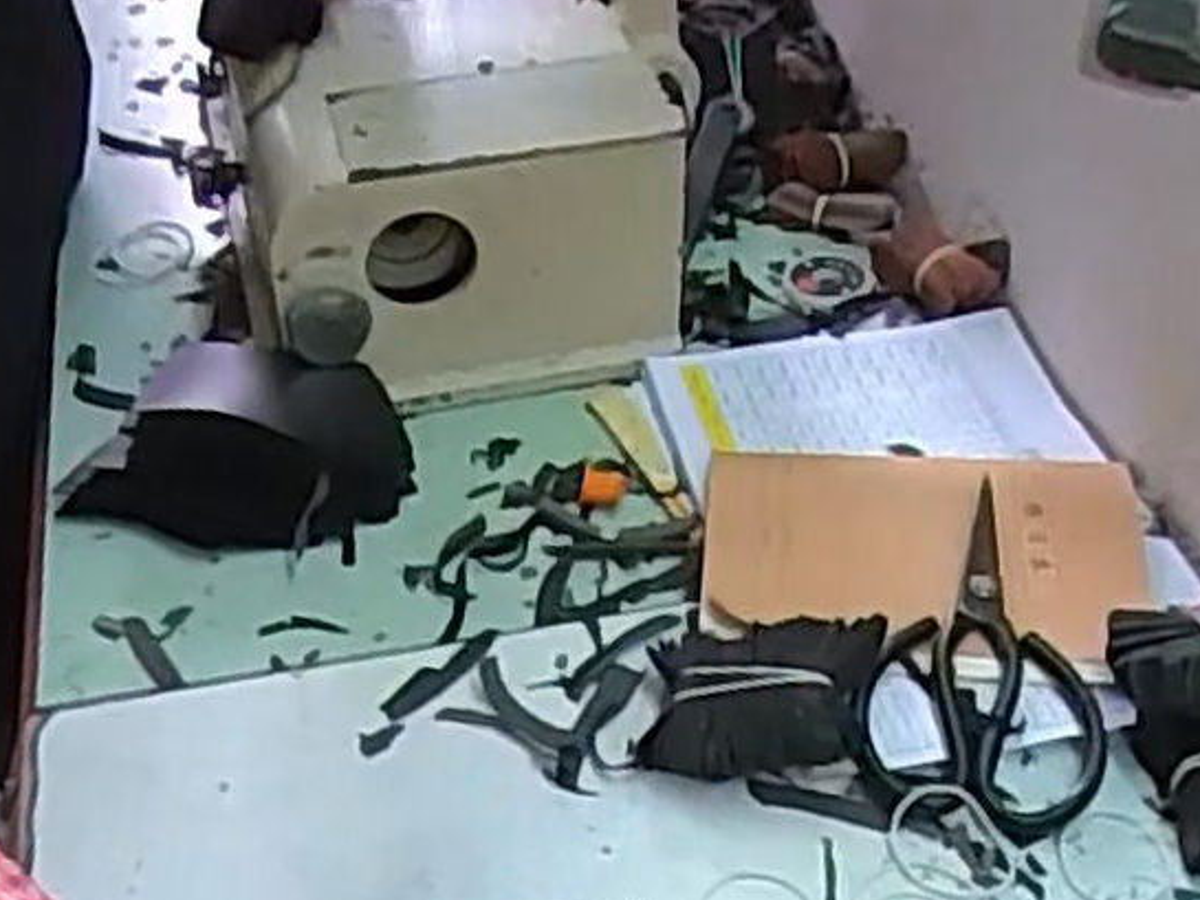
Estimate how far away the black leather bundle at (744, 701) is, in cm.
66.5
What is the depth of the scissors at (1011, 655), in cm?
67.9
